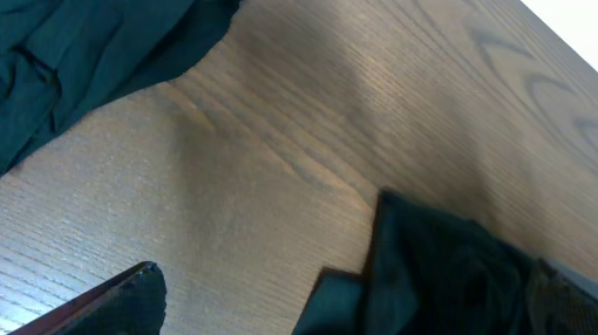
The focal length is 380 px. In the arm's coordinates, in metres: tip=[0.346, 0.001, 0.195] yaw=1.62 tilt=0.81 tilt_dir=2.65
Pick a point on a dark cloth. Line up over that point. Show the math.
Dark cloth: at (73, 39)
Going straight down, the gripper lands at: (200, 244)
Offset right in the picture ≈ -0.086 m
Offset up in the picture ≈ 0.114 m
Picture right, in the arm's axes = (cos(yaw), sin(yaw)) = (cos(1.62), sin(1.62)) = (-0.049, 0.999)
Picture up, in the arm's axes = (-sin(yaw), cos(yaw)) = (-0.999, -0.049)
Move = offset right * picture right + offset up * picture up = -0.086 * (-0.049, 0.999) + 0.114 * (-0.999, -0.049) = (-0.110, -0.091) m
Goal = tip + move = (0.346, 0.001) + (-0.110, -0.091) = (0.236, -0.090) m
Distance to move = sqrt((-0.110)^2 + (-0.091)^2) = 0.143 m
Already lined up (within 0.02 m)? 0.143 >= 0.02, so no
